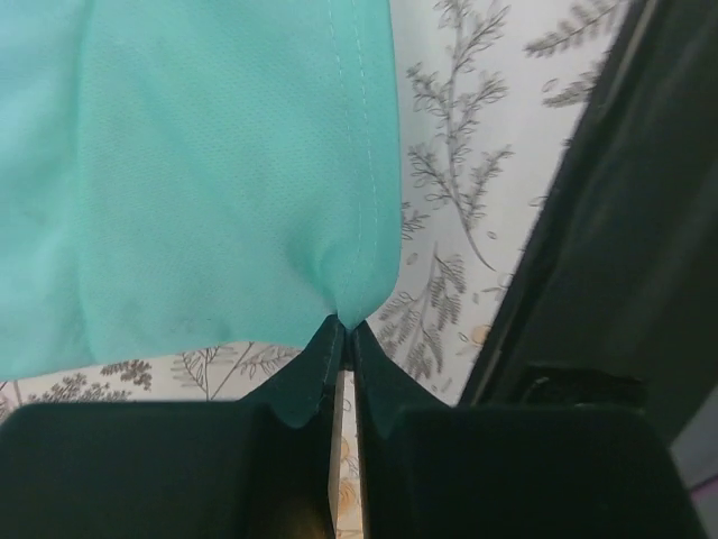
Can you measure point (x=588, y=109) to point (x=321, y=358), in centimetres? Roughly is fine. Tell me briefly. Taking depth into account, point (x=588, y=109) and point (x=321, y=358) are 13 cm apart.
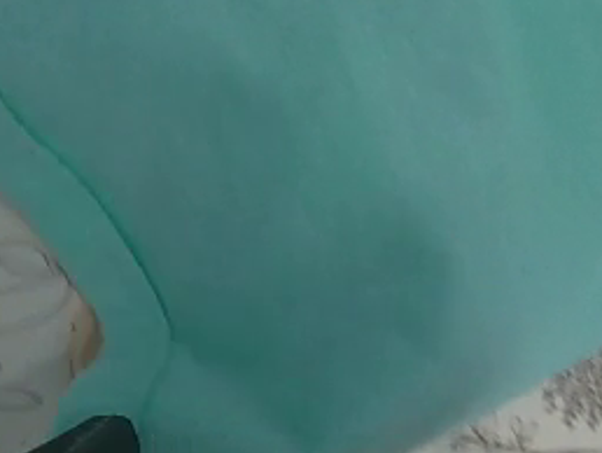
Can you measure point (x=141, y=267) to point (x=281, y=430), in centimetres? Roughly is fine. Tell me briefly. Taking depth into account, point (x=141, y=267) and point (x=281, y=430) are 5 cm apart.
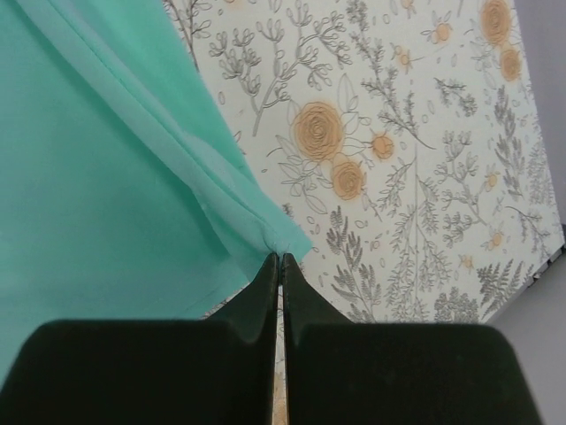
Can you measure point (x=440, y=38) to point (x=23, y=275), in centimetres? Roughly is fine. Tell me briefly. Taking depth into account, point (x=440, y=38) and point (x=23, y=275) are 32 cm apart.
